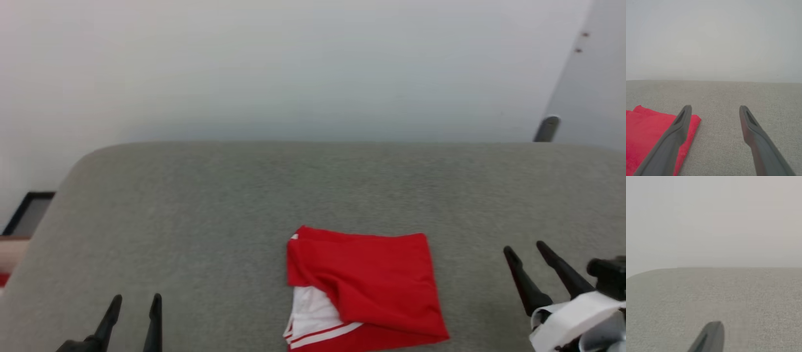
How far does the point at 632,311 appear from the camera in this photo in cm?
42.2

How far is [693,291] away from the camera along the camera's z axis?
0.45m

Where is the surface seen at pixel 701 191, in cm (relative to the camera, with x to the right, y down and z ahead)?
(-2.6, -16.3, 65.7)

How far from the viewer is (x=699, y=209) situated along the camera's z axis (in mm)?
675

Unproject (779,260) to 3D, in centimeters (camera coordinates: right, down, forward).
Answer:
(16.2, -0.8, 67.8)

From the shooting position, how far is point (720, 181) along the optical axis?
635mm

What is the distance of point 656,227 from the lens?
0.72m

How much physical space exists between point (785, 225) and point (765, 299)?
309mm

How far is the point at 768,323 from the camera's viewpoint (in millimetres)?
331

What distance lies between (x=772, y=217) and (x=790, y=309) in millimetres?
336

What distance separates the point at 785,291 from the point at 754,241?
0.968ft

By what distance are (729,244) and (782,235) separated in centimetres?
13.4

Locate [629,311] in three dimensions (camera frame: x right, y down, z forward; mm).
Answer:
(-118, 69, 424)

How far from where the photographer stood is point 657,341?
0.34m

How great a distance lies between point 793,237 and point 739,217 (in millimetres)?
138

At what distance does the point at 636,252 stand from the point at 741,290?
423 mm

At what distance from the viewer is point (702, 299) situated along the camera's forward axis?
0.41 metres

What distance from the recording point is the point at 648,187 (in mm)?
684
